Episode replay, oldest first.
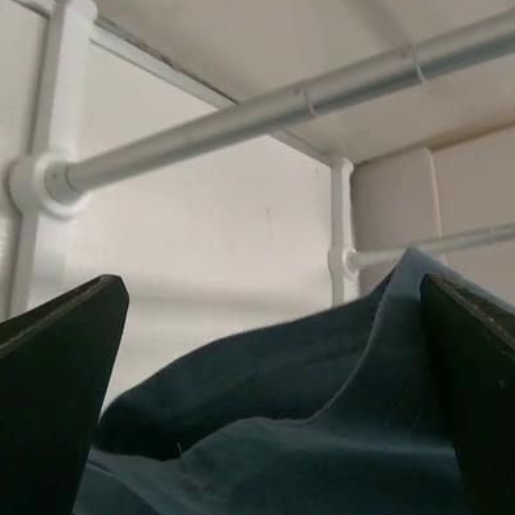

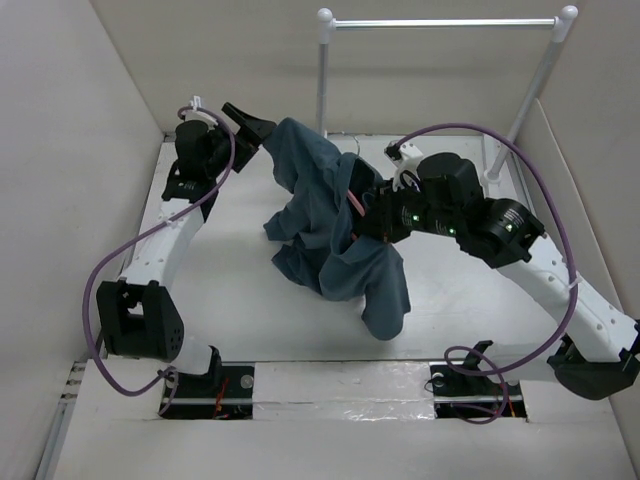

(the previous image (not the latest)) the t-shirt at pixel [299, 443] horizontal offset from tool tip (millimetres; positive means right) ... 8
